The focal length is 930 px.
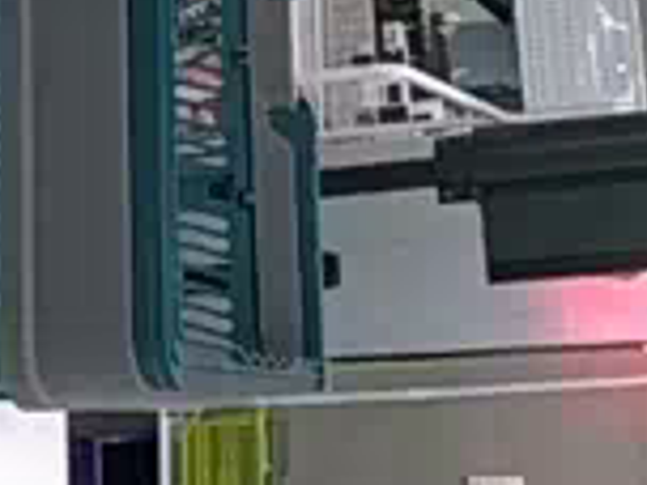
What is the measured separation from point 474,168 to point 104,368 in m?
1.310

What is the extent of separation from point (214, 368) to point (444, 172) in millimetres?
1225

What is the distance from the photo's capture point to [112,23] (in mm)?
299

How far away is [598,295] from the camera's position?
88.20 inches

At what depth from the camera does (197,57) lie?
24.14 inches

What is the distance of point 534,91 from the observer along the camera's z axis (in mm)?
1600

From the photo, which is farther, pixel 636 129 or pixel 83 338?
pixel 636 129

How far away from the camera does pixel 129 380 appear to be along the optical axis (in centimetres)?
28.5

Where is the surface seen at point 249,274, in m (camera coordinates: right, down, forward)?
(-0.048, 0.020, 0.579)

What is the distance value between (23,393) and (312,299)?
1.018 ft

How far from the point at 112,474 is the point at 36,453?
1358 millimetres

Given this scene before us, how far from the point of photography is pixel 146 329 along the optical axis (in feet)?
0.925

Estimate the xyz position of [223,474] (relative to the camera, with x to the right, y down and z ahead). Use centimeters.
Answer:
(-22.1, 50.3, 197.8)

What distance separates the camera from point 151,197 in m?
0.287

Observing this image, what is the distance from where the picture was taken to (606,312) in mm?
2235

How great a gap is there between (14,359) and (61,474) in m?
0.507

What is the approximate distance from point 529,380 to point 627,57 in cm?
90.7

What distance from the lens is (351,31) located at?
7675 mm

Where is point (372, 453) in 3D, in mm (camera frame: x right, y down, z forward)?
(111, 513, 2261)
